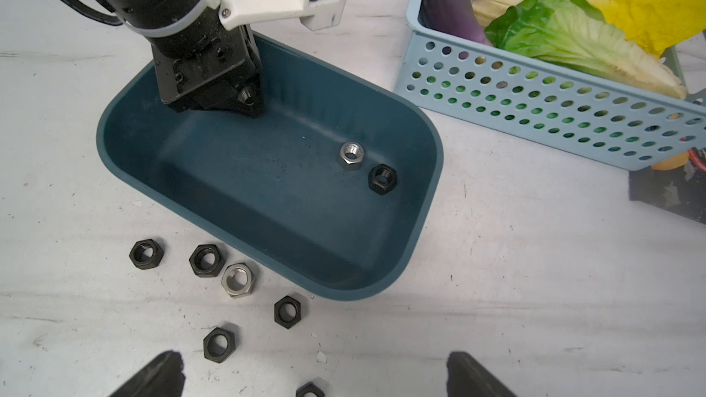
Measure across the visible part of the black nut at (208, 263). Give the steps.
True span ≈ 2.7 cm
Edge pixels: (197, 246), (216, 276)
Apparent span = √((216 − 197)² + (276 − 246)²) = 36 px
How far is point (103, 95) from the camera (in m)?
0.293
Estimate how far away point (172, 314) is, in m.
0.217
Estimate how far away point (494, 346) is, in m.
0.221
